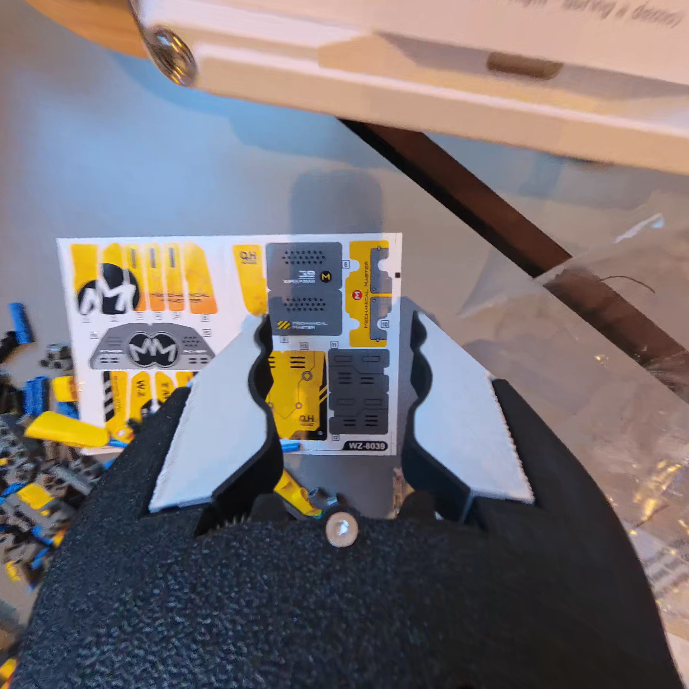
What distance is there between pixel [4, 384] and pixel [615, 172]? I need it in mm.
My estimate is 362 millimeters.
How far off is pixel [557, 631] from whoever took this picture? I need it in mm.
Close to 41 millimeters.
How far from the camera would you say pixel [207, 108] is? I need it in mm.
About 150 millimeters from the camera.
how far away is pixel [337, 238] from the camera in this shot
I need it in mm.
Its depth is about 157 millimeters.
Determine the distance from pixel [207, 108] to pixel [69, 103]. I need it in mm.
Around 74 millimeters, point to point.
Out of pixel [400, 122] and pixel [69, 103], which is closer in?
Pixel [400, 122] is in front.
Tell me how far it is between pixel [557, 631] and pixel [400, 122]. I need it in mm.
The distance is about 112 millimeters.
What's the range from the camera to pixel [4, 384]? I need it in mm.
Depth: 176 millimeters.
